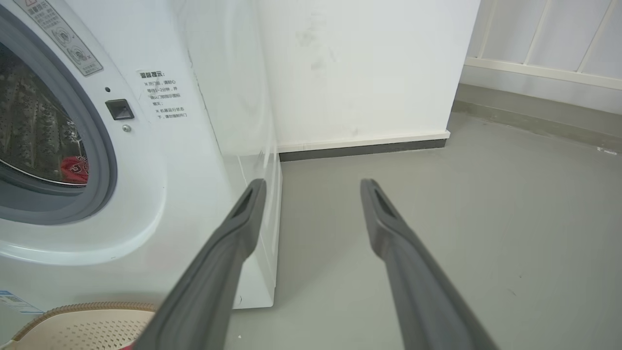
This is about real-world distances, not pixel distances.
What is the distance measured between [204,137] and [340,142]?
0.732 m

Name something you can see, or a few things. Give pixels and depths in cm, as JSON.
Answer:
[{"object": "white wall", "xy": [364, 73], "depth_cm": 81.2}]

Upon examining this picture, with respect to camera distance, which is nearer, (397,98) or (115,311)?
(115,311)

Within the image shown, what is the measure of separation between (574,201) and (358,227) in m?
0.683

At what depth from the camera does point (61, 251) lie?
40.0cm

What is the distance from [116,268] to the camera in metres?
0.405

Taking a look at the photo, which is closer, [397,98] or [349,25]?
[349,25]

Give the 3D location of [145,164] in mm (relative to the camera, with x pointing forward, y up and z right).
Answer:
(303, 8, -208)

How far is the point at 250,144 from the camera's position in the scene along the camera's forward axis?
440mm

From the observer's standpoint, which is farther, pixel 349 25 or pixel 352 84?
pixel 352 84

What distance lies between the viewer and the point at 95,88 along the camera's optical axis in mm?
245

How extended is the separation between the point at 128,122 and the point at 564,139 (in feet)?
4.766

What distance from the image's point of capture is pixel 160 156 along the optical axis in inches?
10.89

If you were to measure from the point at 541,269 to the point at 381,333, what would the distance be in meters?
0.430

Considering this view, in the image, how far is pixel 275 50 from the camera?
76.4 centimetres

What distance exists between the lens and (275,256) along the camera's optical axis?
60.3 cm

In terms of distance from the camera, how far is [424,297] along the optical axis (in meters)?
0.065

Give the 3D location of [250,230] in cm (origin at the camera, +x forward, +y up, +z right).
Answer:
(8.9, -2.2, -2.2)
